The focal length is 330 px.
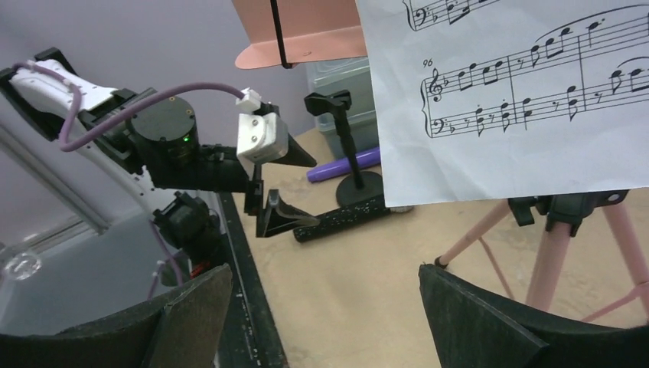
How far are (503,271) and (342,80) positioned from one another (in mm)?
433

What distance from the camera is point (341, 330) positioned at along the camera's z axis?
496mm

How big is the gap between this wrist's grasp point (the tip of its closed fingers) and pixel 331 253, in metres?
0.464

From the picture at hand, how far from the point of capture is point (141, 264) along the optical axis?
2.335 ft

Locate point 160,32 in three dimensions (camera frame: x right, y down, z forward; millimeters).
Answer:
(-357, -325, 689)

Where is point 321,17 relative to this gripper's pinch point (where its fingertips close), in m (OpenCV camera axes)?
(-0.002, -0.128, 0.032)

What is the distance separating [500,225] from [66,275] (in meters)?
0.921

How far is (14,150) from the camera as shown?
0.666 metres

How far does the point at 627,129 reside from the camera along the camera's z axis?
3.76 inches

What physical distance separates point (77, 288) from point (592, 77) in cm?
91.0

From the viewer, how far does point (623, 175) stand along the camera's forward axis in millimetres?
97

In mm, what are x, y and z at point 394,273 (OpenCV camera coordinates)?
(104, 138, 538)

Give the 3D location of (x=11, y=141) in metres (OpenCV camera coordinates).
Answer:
(-0.640, -0.093, 0.659)

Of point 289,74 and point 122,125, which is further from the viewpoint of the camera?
point 289,74

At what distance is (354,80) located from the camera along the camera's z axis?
64.4cm

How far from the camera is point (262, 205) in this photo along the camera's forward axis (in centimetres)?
39.7

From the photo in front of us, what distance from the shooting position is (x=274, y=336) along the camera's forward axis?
519mm

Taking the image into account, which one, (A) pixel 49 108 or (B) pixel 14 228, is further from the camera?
(B) pixel 14 228

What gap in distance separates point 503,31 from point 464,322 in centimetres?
9.5

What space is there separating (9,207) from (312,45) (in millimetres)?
953

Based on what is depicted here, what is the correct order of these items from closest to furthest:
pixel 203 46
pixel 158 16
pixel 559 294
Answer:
pixel 559 294
pixel 158 16
pixel 203 46

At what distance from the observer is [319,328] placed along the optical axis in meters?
0.509

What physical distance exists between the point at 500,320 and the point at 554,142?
2.45 inches

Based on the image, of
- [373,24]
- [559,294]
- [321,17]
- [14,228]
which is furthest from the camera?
[14,228]

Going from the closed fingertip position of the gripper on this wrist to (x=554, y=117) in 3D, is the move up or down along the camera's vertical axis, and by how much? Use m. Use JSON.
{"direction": "up", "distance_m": 0.058}

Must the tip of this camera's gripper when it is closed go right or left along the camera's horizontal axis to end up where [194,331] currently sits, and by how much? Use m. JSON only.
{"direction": "left", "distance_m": 0.039}

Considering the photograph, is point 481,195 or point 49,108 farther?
point 49,108
